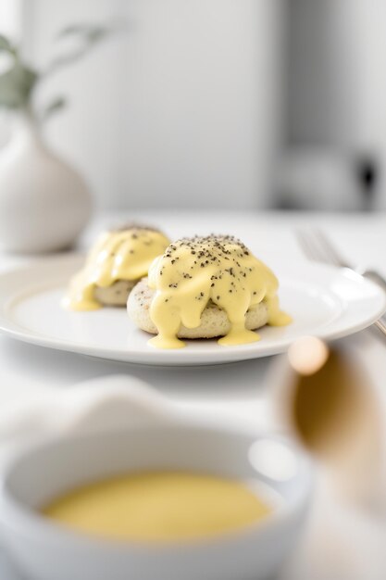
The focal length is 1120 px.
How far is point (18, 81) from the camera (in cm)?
92.8
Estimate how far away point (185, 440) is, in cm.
47.8
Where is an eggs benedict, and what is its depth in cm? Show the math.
Pixel: (205, 293)
Endpoints: (128, 300), (276, 289)
Size in the image = sqrt((276 - 128)**2 + (300 - 289)**2) = 148 px
True size ~ 8.7 cm
Distance from the camera = focal length * true size / size in the image = 1120 * 8.7 / 148 = 65.8 cm
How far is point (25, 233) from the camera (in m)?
0.93
